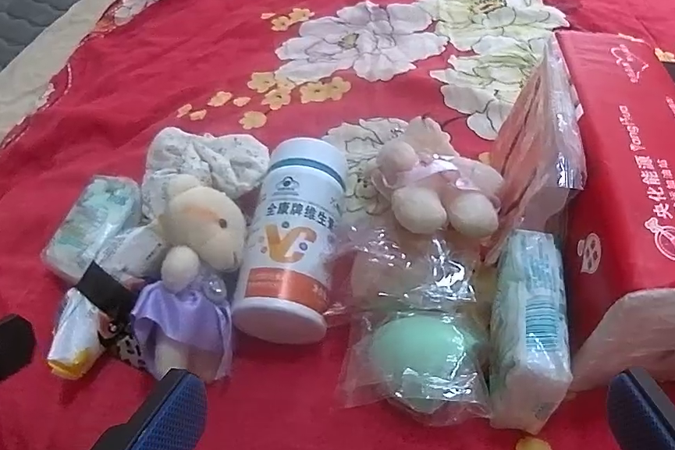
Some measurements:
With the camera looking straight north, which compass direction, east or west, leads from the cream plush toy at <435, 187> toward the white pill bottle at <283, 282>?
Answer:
West
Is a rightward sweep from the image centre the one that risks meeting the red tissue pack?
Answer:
Yes
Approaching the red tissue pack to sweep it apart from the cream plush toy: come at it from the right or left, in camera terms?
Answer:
Left
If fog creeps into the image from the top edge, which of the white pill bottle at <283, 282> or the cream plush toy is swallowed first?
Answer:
The cream plush toy
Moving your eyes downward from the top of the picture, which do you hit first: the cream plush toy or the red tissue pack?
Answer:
The cream plush toy
